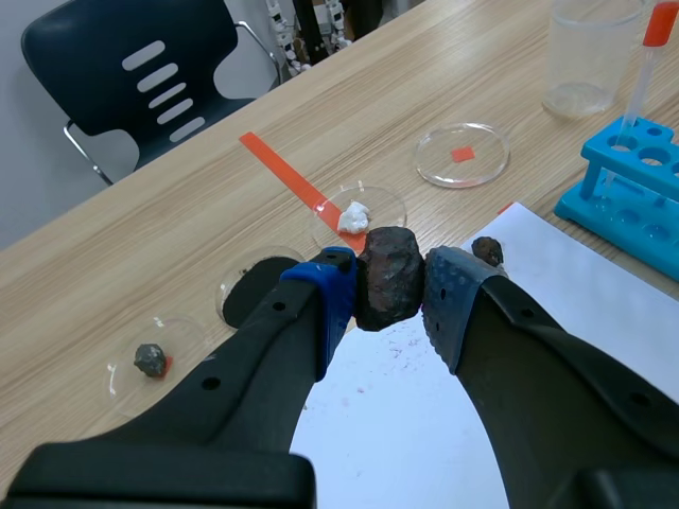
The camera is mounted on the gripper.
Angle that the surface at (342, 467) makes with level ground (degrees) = 1
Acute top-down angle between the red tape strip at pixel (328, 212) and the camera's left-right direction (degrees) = 56
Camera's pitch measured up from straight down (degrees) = 40
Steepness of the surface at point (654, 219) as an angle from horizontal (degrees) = 3
